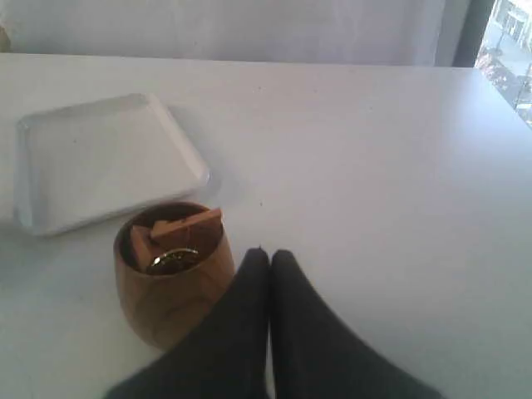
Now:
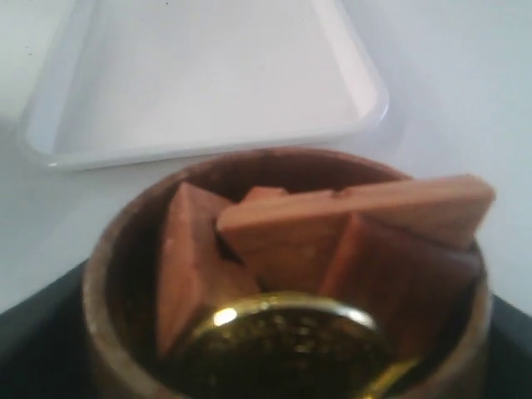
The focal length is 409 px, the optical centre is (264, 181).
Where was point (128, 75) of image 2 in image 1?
[66, 182]
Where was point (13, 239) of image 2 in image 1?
[34, 266]
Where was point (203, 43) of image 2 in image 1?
[106, 158]
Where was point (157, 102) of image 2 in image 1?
[89, 192]
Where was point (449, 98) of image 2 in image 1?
[237, 165]
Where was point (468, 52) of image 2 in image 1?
[246, 142]
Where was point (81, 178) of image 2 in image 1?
[59, 234]
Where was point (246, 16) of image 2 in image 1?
[128, 139]
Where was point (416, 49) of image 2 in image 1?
[222, 144]
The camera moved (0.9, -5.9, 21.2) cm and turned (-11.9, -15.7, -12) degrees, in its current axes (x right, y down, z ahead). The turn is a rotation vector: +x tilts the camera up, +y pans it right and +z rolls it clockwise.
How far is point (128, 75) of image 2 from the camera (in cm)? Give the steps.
Match in image 1: (66, 182)
Lens distortion: small
With the camera's turn undone = (66, 182) rotated by (11.9, 15.7, 12) degrees = (199, 72)
Shift in x = 199 − 128 = 71 px
Pixels from centre = 199 − 264 = -65 px
Depth = (focal length × move right − pixels from centre × move ahead) / shift = (409 × 0.9 − (-65) × 21.2) / 71 = (368.1 − (-1378)) / 71 = 1746.1 / 71 = 24.6 cm
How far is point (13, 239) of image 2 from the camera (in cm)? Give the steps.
Match in image 1: (34, 266)
Lens distortion: small
With the camera's turn undone = (34, 266) rotated by (11.9, 15.7, 12) degrees = (163, 143)
Shift in x = 163 − 13 = 150 px
Pixels from centre = 163 − 264 = -101 px
Depth = (focal length × move right − pixels from centre × move ahead) / shift = (409 × 0.9 − (-101) × 21.2) / 150 = (368.1 − (-2141.2)) / 150 = 2509.3 / 150 = 16.7 cm
